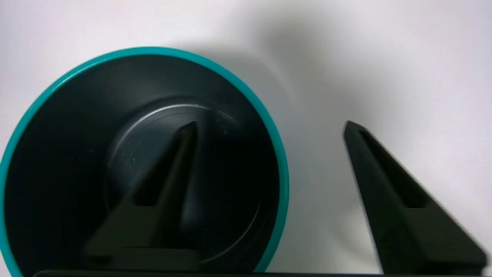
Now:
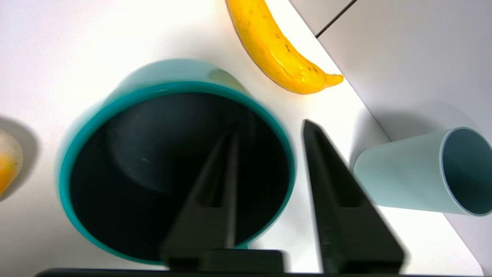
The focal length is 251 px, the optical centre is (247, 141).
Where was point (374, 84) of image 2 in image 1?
out of view
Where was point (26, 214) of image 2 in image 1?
out of view
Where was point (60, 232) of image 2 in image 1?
out of view
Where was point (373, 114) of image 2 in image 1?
out of view
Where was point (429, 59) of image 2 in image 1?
out of view
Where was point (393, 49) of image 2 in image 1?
out of view
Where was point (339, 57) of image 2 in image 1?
out of view
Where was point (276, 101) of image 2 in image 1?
out of view
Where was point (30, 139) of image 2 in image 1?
out of view
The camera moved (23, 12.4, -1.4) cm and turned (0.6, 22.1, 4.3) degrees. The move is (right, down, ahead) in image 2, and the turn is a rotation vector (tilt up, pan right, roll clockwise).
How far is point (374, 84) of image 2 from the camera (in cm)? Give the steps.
Match in image 1: out of view, so can't triangulate
Estimated depth ≈ 29.6 cm
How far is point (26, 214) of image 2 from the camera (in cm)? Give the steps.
Match in image 1: out of view, so can't triangulate
Estimated depth ≈ 19.2 cm
